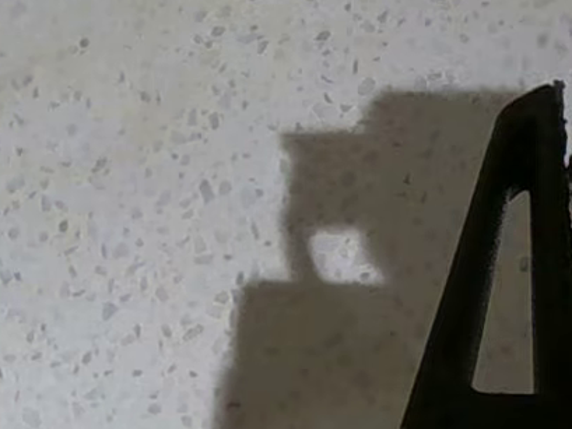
camera-to-pixel (274, 278) distance ... 24.8 centimeters.
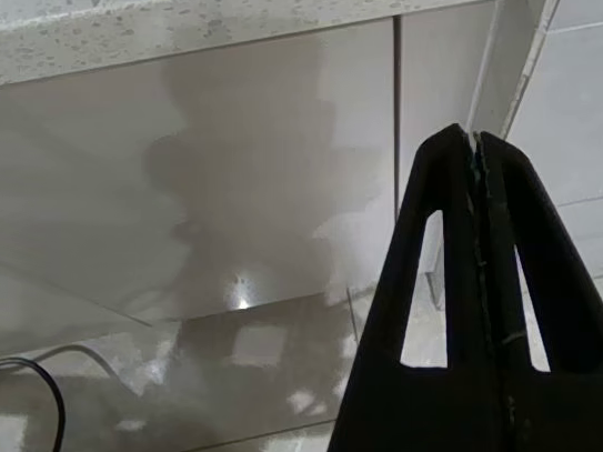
camera-to-pixel (262, 47) distance ... 33.8 centimeters.
